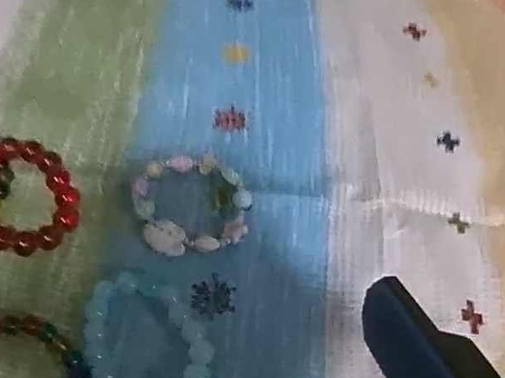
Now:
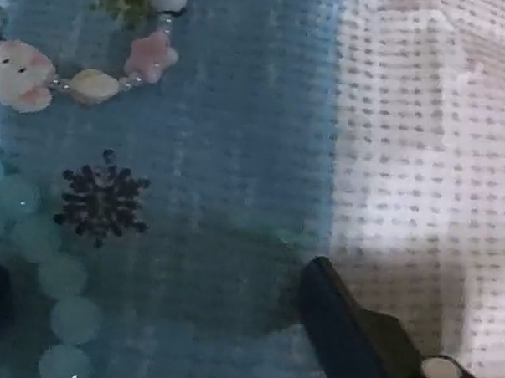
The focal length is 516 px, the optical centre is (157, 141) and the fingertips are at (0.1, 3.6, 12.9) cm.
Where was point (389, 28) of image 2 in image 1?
[356, 210]
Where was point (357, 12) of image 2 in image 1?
[338, 204]
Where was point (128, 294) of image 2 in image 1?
[227, 340]
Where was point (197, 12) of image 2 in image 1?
[256, 207]
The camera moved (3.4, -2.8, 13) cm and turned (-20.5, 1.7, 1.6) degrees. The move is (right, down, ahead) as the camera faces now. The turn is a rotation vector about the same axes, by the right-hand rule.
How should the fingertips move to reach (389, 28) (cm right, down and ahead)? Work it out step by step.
In image 1: (356, 210)
Lens distortion: large, but it mostly cancels out here
Without the rotation = (356, 210) rotated by (20.5, -1.7, -1.6) degrees = (341, 18)
Disparity in x = 341 - 389 = -48 px
Pixels from centre = 341 - 157 = 184 px
Depth = (focal length * move right - pixels from centre * move ahead) / disparity = (516 * 3.4 - 184 * 13) / (-48) = (1754.4 - 2392) / (-48) = -637.6 / (-48) = 13.3 cm
Right of the camera ~ 6.5 cm
Down from the camera ~ -3.2 cm
Offset = (right, down, depth) - fingertips = (6.5, -3.2, 13.3) - (0.1, 3.6, 12.9) = (6.4, -6.8, 0.4) cm
If I closed now, would that point be between the fingertips? no
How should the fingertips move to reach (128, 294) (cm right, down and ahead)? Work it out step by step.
In image 1: (227, 340)
Lens distortion: too large to triangulate
Depth by eye ~ 11.4 cm
Right of the camera = (x - centre x) * depth / focal length = (128 - 157) * 11.4 / 516 = -0.6 cm
Down from the camera = (y - centre y) * depth / focal length = (294 - 141) * 11.4 / 516 = 3.4 cm
Offset = (right, down, depth) - fingertips = (-0.6, 3.4, 11.4) - (0.1, 3.6, 12.9) = (-0.7, -0.2, -1.5) cm
If I closed now, would that point be between the fingertips? yes
